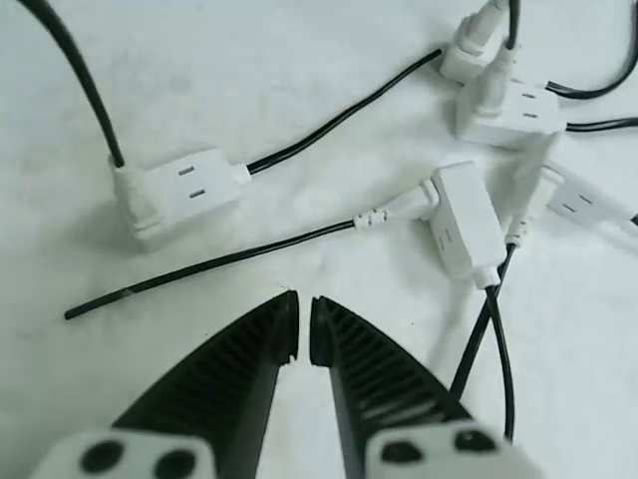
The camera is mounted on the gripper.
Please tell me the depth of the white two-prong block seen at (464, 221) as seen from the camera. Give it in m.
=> 0.203 m
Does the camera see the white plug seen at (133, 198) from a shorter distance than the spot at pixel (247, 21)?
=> yes
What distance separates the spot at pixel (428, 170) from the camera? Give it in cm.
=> 23.0 cm
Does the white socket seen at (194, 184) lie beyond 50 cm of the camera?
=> no
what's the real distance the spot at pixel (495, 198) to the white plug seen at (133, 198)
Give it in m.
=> 0.174 m
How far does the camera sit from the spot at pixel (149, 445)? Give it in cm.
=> 7.4 cm
